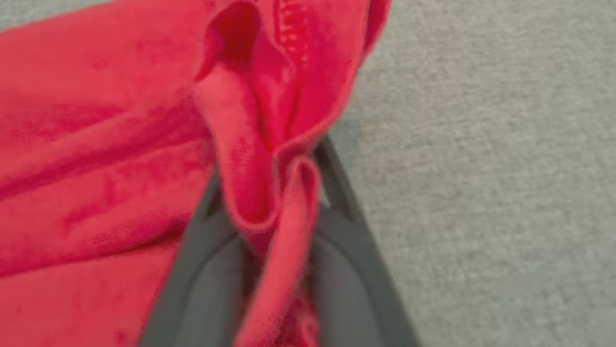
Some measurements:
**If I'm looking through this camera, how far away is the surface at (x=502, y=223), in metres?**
0.139 metres

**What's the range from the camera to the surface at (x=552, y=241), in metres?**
0.137 metres

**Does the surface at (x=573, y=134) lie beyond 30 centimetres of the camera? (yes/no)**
no

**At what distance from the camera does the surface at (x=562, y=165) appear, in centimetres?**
14.8 centimetres

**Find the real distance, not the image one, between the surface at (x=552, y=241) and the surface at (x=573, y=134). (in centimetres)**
3.5 centimetres

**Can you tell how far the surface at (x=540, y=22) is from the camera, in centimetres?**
17.7 centimetres

